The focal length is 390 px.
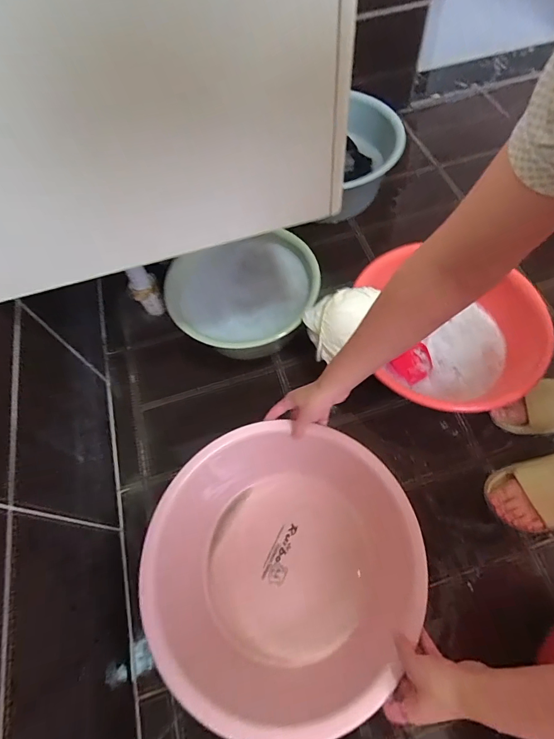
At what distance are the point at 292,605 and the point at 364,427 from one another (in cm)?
32.5

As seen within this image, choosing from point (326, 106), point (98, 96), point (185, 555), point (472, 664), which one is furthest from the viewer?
point (185, 555)

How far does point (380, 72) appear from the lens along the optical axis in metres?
1.02

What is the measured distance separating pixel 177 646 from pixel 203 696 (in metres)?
0.06

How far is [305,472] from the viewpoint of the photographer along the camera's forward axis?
27.01 inches

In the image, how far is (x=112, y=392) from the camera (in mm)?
863

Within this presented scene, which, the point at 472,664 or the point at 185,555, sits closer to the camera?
the point at 472,664

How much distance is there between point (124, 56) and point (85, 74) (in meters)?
0.04

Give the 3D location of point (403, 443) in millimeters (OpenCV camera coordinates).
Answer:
(245, 141, 752)

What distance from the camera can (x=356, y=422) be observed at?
2.520 feet

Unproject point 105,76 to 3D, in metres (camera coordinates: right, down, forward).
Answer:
(-0.142, -0.243, 0.317)

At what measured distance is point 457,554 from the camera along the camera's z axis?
668mm

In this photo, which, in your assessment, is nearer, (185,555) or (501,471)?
(185,555)

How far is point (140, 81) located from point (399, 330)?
0.33 m

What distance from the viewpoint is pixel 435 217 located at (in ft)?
3.23

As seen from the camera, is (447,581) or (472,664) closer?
(472,664)

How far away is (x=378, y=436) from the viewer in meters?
0.76

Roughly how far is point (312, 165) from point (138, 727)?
2.666ft

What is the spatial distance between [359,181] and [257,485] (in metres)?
0.68

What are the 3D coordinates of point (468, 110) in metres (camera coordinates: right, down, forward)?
(0.600, -0.810, 1.155)

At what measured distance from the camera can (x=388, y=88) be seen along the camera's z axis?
1.08 metres

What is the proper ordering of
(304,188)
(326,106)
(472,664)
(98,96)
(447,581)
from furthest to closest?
(447,581) → (304,188) → (326,106) → (472,664) → (98,96)

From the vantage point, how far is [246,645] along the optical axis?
1.841ft
